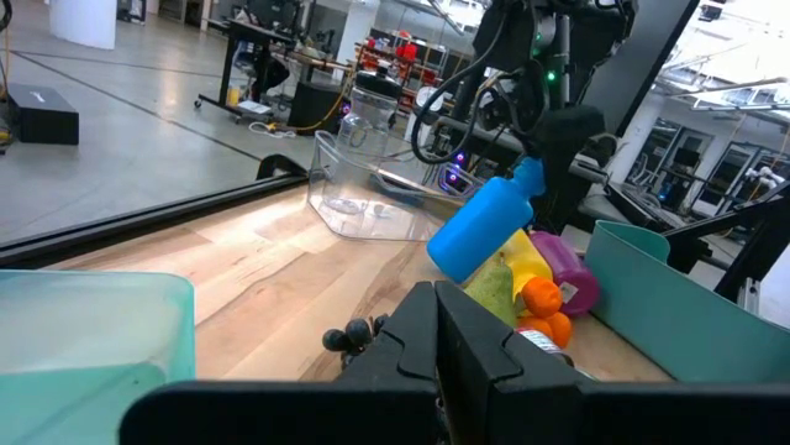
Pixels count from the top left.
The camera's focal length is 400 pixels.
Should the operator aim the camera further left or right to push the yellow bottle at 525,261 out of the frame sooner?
left
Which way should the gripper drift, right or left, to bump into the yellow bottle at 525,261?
right
